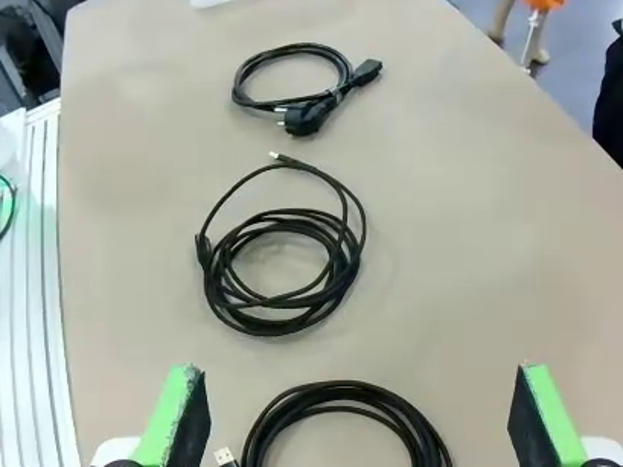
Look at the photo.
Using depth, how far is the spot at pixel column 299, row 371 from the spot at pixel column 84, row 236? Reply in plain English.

Just about 30.1 cm.

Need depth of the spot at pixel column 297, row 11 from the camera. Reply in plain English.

About 80.5 cm.

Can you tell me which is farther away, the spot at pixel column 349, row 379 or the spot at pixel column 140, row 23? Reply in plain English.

My answer is the spot at pixel column 140, row 23.

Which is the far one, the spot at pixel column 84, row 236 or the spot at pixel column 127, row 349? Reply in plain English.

That's the spot at pixel column 84, row 236.

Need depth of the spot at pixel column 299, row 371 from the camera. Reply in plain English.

Estimated at 45.3 cm.

